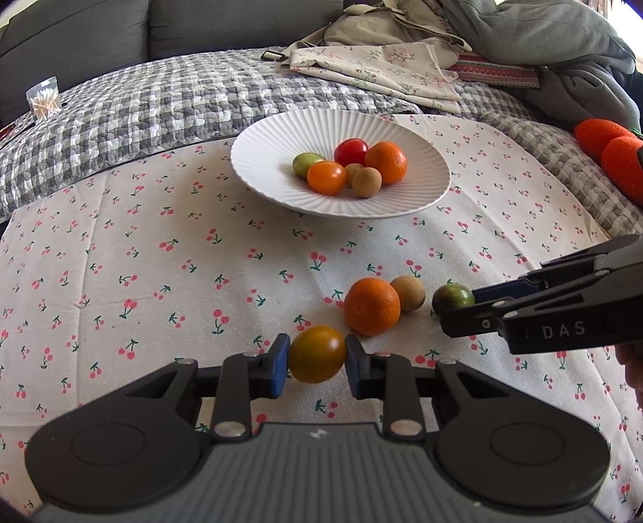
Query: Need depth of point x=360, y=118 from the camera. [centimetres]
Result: 33.4 cm
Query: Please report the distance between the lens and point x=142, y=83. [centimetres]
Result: 36.9 cm
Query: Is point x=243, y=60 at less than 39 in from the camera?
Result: yes
